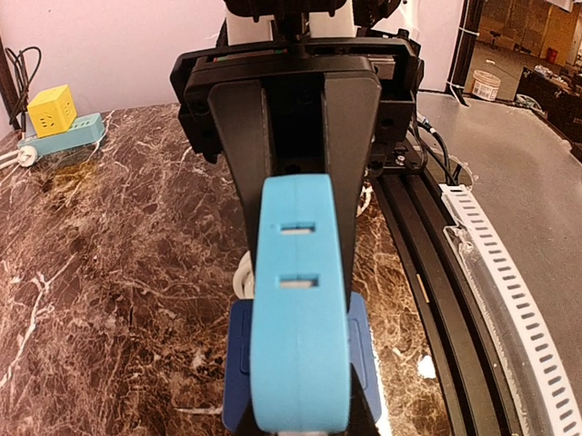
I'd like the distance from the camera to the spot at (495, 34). That's 360.9 centimetres.
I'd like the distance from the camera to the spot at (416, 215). That's 30.5 centimetres.
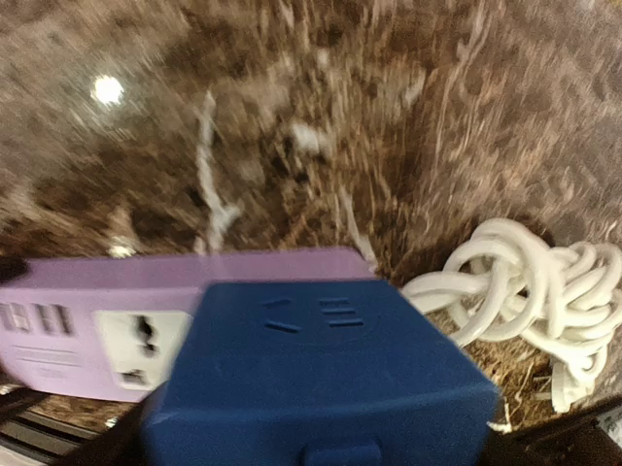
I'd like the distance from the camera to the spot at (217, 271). That's 10.9 centimetres.
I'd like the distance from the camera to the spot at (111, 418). That's 6.5 centimetres.
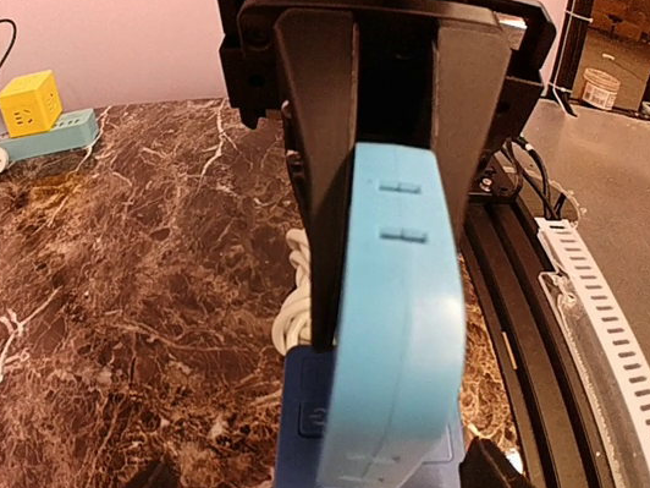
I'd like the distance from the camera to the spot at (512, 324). That's 26.7 centimetres.
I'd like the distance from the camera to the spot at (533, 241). That's 33.4 centimetres.
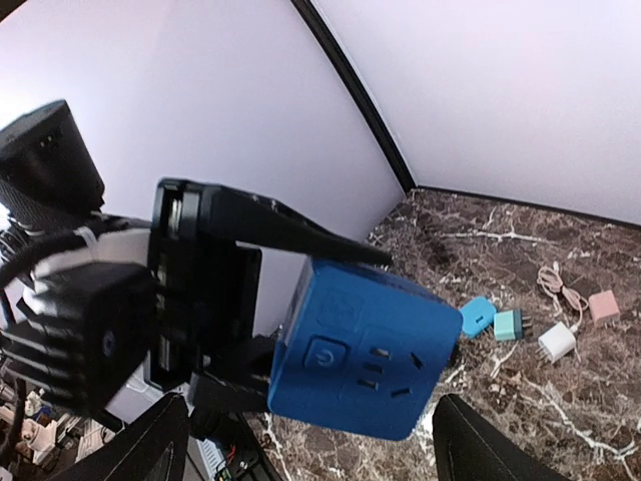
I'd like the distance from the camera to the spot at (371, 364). That's 11.8 centimetres.
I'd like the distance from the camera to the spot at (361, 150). That's 88.4 centimetres.
